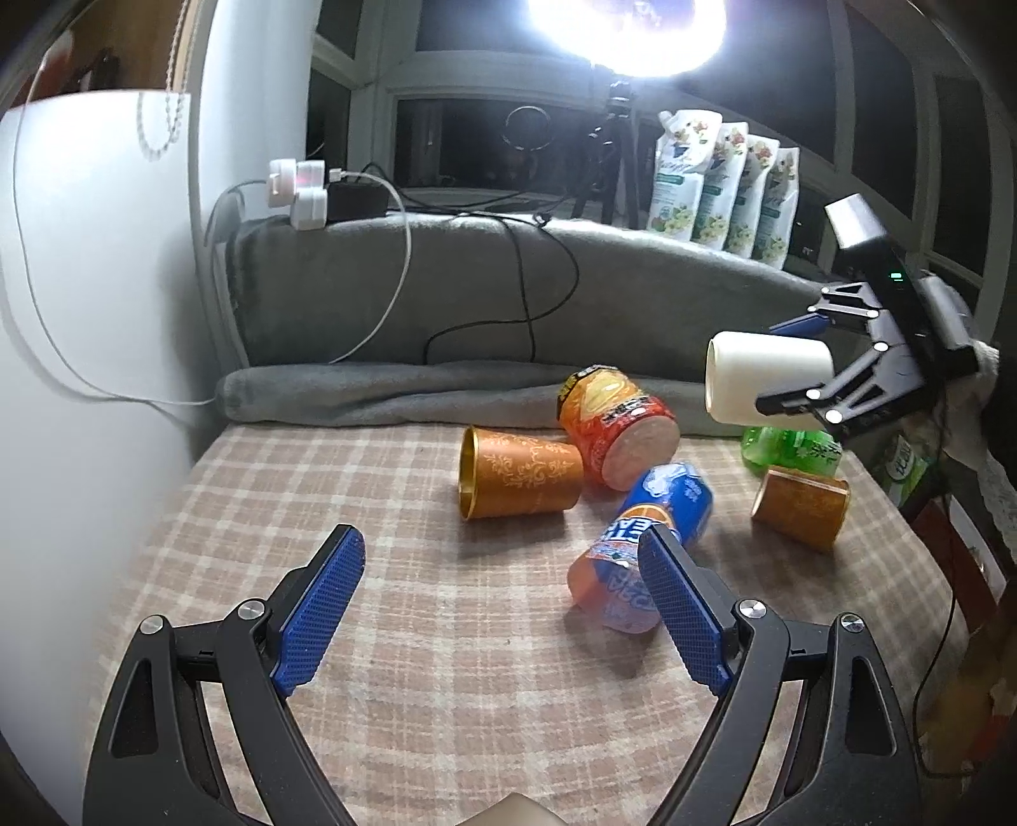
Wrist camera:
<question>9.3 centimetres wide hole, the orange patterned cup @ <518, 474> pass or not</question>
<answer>yes</answer>
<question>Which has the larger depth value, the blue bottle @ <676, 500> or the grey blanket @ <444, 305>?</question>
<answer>the grey blanket</answer>
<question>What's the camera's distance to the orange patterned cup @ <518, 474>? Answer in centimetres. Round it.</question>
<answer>27 centimetres</answer>
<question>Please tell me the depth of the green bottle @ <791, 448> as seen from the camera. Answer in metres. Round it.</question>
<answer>0.33 metres</answer>
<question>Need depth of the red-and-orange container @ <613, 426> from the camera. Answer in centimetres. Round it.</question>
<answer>29 centimetres</answer>
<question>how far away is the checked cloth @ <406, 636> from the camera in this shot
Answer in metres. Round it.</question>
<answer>0.21 metres</answer>
